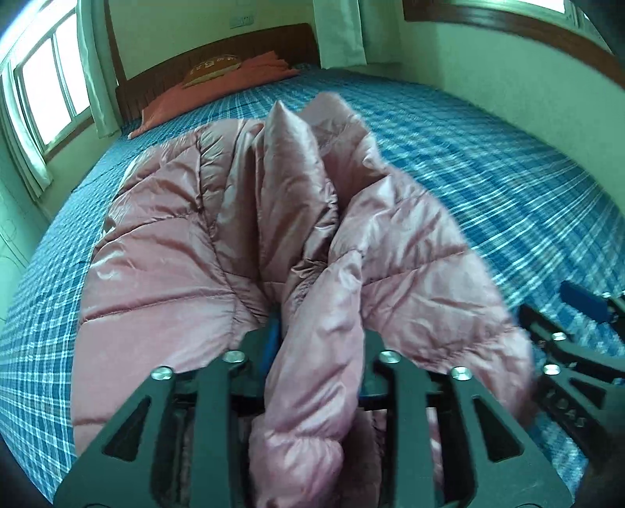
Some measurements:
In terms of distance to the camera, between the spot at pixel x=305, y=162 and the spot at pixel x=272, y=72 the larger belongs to the spot at pixel x=272, y=72.
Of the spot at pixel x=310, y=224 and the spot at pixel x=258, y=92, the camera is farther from the spot at pixel x=258, y=92.
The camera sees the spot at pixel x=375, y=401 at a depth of seven centimetres.
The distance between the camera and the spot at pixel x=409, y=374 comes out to seven centimetres.
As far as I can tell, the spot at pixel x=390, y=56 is sixty-seven centimetres from the camera.
